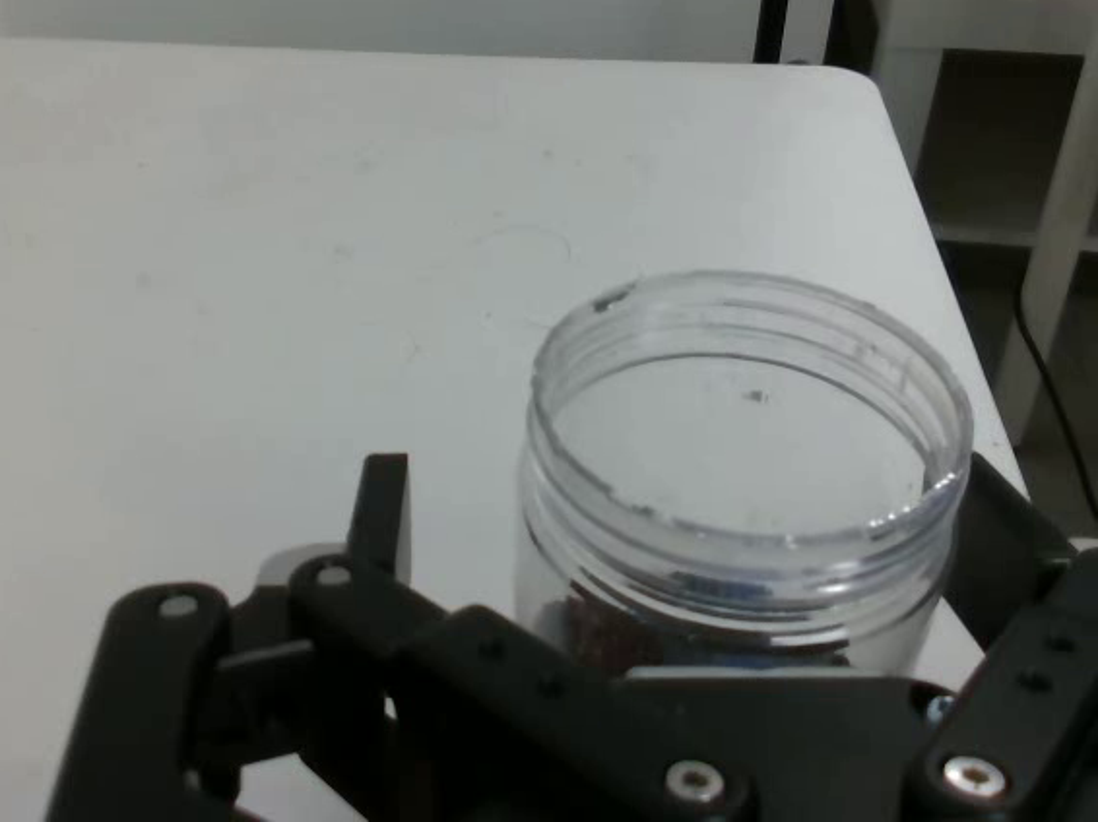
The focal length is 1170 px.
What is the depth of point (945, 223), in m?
1.177
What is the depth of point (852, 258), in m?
0.519
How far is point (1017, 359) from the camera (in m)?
1.152
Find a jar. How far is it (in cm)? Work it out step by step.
Pixel: (660, 530)
Edges: (520, 467), (964, 483)
Apparent size = √((964 - 520)² + (483 - 467)²) = 444 px
True size ≈ 5.9 cm
Distance = focal length × true size / apparent size = 1170 × 5.9 / 444 = 15.5 cm
